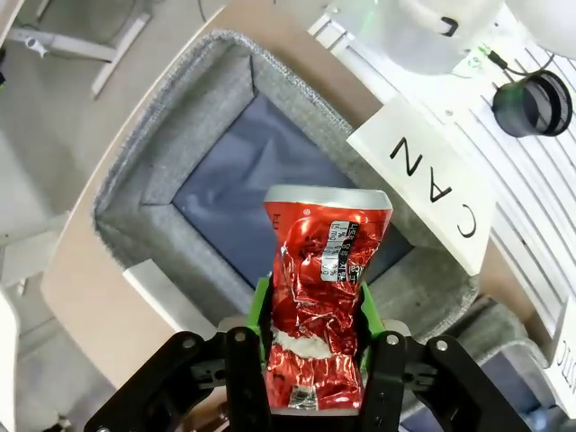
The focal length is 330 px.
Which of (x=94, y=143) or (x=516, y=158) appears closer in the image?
(x=516, y=158)

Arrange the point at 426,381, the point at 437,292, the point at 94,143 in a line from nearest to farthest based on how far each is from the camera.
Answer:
the point at 426,381, the point at 437,292, the point at 94,143

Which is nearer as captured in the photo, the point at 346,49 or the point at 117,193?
the point at 117,193

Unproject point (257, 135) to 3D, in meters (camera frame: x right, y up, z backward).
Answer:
(-0.030, 0.086, -0.319)

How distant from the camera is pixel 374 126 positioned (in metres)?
0.207

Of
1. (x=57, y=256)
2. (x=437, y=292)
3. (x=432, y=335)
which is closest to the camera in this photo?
(x=432, y=335)

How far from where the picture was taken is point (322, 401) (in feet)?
0.396

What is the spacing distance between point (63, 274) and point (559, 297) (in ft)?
2.587

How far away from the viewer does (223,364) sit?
0.102 meters

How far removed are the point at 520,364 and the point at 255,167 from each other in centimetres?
38.7

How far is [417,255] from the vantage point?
29.5 cm

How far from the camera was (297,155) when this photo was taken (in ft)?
1.030

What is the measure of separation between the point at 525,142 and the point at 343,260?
0.392 metres

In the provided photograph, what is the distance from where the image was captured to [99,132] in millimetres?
1183

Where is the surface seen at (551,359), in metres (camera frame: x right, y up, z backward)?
(0.248, -0.131, -0.214)

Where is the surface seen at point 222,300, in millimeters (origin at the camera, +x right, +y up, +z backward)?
(-72, -87, -347)

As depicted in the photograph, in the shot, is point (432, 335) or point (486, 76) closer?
point (432, 335)

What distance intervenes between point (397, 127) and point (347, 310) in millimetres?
146

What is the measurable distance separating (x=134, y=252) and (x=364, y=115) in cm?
26.0

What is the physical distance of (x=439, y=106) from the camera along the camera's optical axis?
36.8 cm

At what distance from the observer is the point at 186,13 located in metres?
1.017

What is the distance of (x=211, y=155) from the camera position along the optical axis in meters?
0.333
